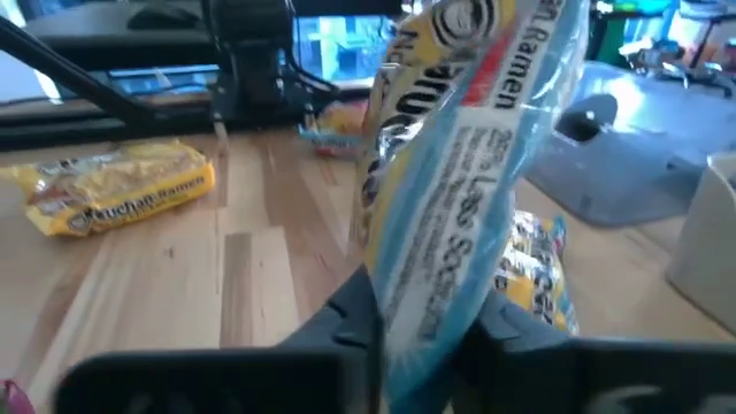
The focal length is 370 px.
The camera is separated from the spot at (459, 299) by 7 centimeters.
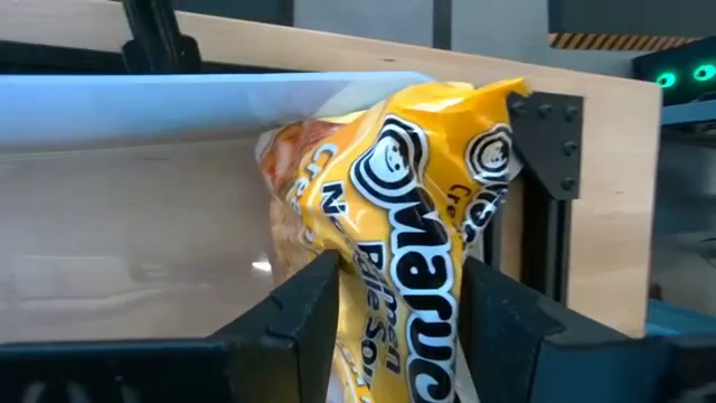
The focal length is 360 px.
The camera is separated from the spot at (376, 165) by 9 centimeters.
